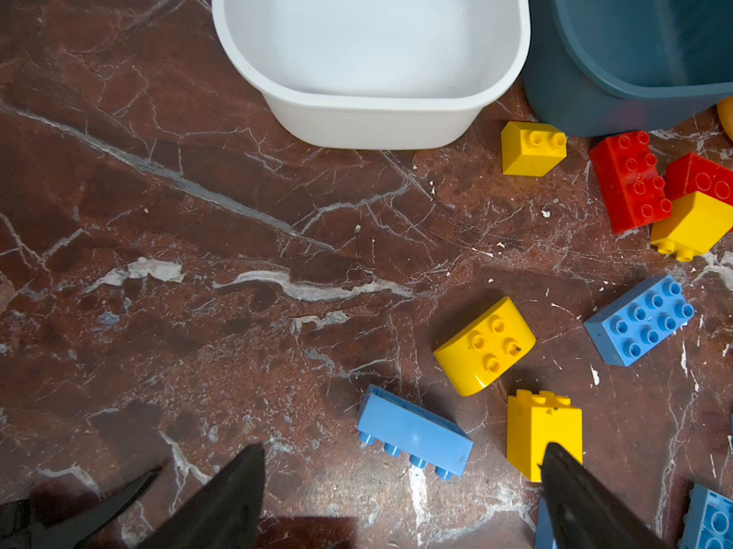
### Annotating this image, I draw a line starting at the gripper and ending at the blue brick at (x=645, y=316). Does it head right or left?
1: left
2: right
2

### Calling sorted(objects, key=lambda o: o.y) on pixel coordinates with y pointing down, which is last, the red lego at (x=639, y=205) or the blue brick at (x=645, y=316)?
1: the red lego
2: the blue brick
2

